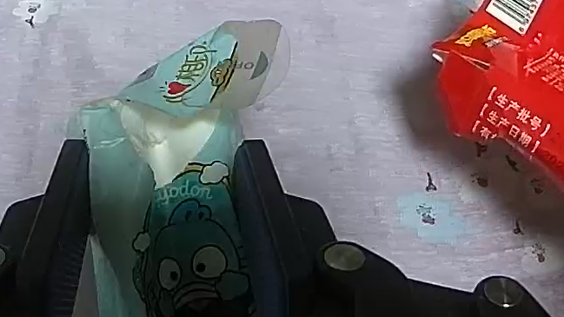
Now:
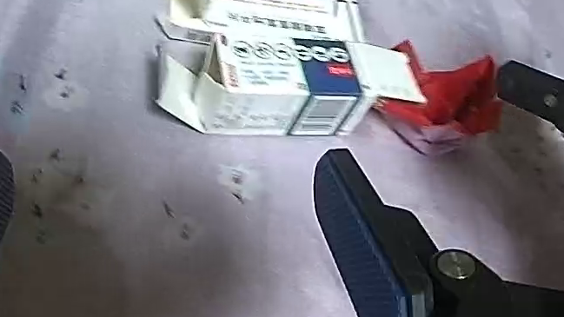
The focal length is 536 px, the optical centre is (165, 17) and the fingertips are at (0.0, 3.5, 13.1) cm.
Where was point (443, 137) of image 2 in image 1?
out of view
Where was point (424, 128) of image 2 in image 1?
out of view
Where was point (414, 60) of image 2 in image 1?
out of view
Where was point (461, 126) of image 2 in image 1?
out of view
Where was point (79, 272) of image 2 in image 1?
out of view
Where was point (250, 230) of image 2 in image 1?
[35, 46]
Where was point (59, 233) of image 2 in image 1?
out of view
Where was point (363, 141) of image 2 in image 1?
out of view
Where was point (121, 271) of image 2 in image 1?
out of view
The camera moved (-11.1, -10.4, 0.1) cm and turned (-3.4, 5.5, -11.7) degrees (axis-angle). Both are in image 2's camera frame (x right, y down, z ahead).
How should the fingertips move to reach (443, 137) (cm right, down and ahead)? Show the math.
Same point in image 1: out of view, so can't triangulate
Estimated depth ≈ 24.3 cm
Right of the camera ≈ 14.3 cm
Down from the camera ≈ 6.2 cm
From the fingertips = (right, down, depth) - fingertips = (14.3, 6.2, 24.3) - (0.0, 3.5, 13.1) = (14.3, 2.7, 11.2) cm
Would closing now pinch that exact spot? no
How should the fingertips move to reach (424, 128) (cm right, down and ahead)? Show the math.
Same point in image 1: out of view, so can't triangulate
Estimated depth ≈ 24.1 cm
Right of the camera ≈ 13.0 cm
Down from the camera ≈ 5.5 cm
From the fingertips = (right, down, depth) - fingertips = (13.0, 5.5, 24.1) - (0.0, 3.5, 13.1) = (13.0, 2.0, 11.0) cm
Would closing now pinch that exact spot? no
